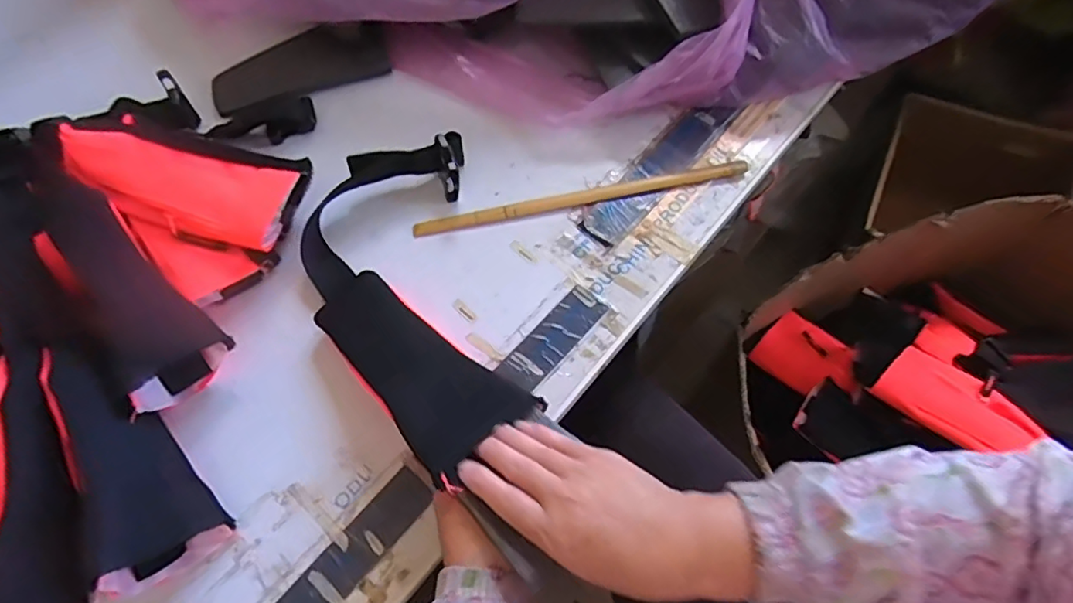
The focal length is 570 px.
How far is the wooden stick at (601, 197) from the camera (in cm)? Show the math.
Endpoints: (413, 230), (747, 165)
Physical size ≈ 34.5 cm
Apparent size = √((747 - 413)² + (230 - 165)²) = 340 px
Depth = focal length · physical size / apparent size = 570 · 34.5 / 340 = 57.8 cm
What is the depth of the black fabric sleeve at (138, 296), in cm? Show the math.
Endpoints: (35, 178), (212, 376)
Physical size ≈ 24.0 cm
Apparent size = √((212 - 35)² + (376 - 178)²) = 266 px
Depth = focal length · physical size / apparent size = 570 · 24.0 / 266 = 51.4 cm
